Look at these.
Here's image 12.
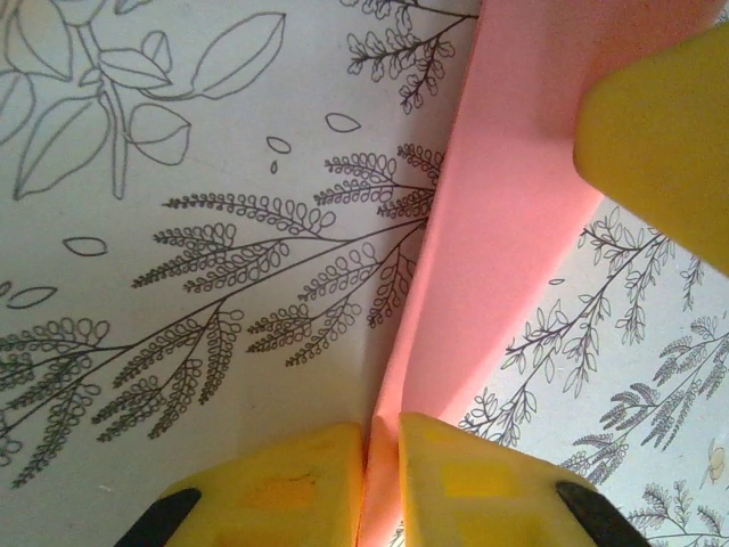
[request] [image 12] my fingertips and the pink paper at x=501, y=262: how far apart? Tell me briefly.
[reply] 0.049m, roughly.
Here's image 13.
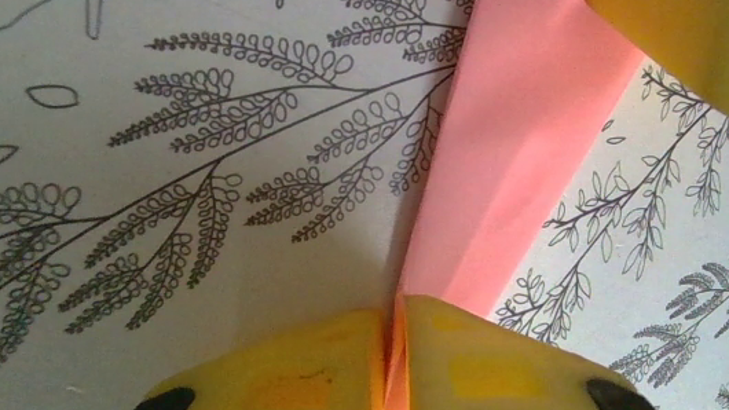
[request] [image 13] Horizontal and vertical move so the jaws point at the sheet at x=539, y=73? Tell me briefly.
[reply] The move is 0.028m right and 0.037m up.
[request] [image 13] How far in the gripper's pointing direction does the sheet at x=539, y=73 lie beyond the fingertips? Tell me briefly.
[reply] The sheet at x=539, y=73 is 0.026m ahead.
